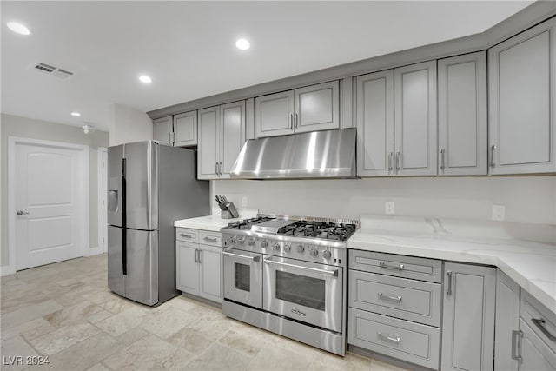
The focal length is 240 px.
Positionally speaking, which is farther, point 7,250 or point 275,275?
point 7,250

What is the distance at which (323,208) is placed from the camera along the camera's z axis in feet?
8.87

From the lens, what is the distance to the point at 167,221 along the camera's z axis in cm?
284

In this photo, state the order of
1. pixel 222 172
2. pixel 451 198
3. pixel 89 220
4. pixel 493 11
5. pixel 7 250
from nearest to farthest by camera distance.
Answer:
1. pixel 493 11
2. pixel 451 198
3. pixel 222 172
4. pixel 7 250
5. pixel 89 220

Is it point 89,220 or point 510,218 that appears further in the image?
point 89,220

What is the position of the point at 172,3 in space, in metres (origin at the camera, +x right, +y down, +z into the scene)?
(-0.65, -1.12, 1.45)

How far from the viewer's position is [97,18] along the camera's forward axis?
159 cm

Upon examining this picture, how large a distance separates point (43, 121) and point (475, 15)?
19.3ft

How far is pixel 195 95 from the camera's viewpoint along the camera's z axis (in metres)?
2.96

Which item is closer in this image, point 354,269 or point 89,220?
point 354,269

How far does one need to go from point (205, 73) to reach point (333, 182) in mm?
1765

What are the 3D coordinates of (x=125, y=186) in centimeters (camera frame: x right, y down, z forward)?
(-186, 1, 287)

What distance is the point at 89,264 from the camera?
13.7ft

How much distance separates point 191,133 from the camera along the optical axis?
324 centimetres

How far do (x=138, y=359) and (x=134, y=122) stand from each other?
114 inches

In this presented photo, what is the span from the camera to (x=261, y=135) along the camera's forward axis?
2.71 m

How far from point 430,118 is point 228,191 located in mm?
2535

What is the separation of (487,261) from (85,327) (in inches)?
136

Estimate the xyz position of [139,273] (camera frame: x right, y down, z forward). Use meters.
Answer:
(-1.64, 1.04, 2.79)

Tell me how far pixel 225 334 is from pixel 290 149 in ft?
6.26

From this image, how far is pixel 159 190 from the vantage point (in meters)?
2.74

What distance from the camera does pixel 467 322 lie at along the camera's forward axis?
1.58 meters

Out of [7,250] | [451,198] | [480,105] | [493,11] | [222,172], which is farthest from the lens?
[7,250]
